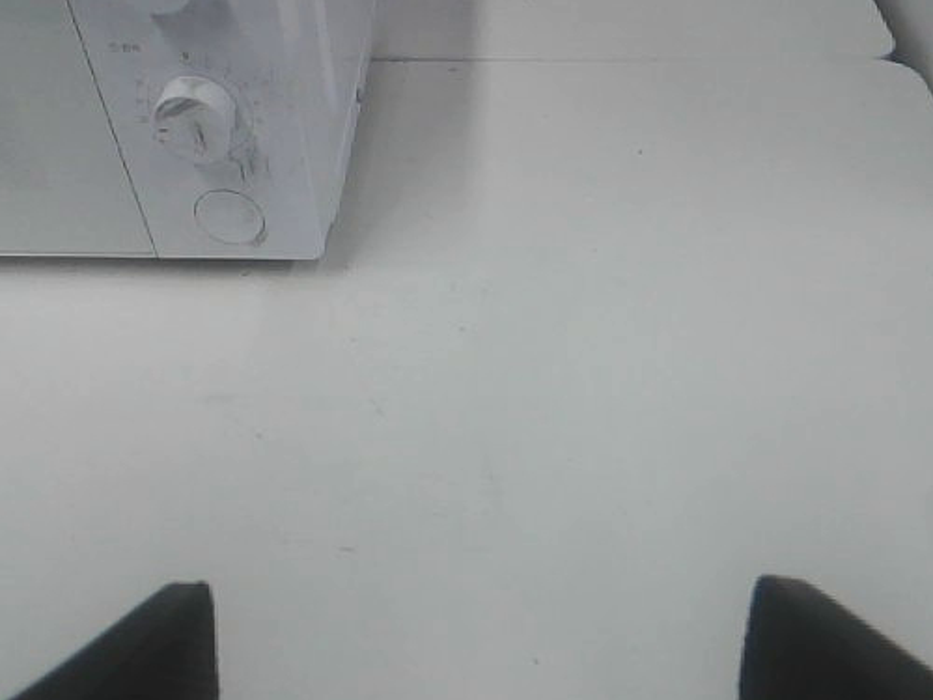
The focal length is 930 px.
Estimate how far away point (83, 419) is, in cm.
46.6
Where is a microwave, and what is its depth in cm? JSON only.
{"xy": [69, 124], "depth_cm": 45.8}
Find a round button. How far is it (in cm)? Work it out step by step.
Location: (230, 217)
Opposite edges: (196, 217), (264, 217)
Size in the image = 264 - 196 = 68 px
Real size ≈ 3.6 cm
Distance = focal length × real size / size in the image = 930 × 3.6 / 68 = 49.2 cm
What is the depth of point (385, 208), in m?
0.573
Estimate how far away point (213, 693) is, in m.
0.118
